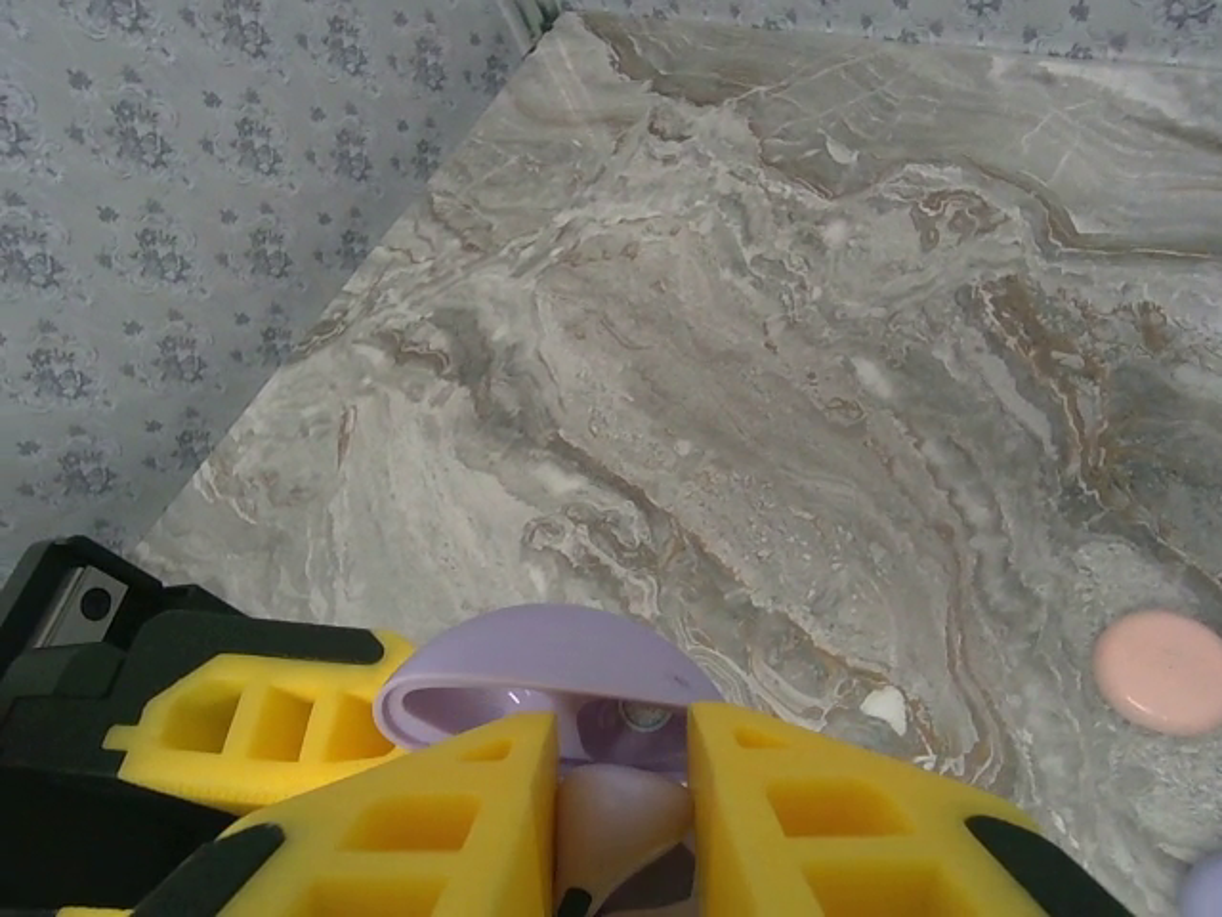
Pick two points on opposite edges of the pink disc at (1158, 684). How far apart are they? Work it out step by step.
True size ≈ 4.8 cm
Endpoints: (1158, 610), (1158, 730)
Size in pixels = 730 − 610 = 120 px
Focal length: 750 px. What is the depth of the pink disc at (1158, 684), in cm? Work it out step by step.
Depth = focal length × true size ÷ size in pixels = 750 × 4.8 ÷ 120 = 30.0 cm
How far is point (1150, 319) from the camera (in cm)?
37.9
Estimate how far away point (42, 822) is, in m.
0.114
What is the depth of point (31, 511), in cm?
57.6
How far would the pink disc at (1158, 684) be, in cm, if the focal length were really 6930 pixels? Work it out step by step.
Depth = focal length × true size ÷ size in pixels = 6930 × 4.8 ÷ 120 = 277.2 cm
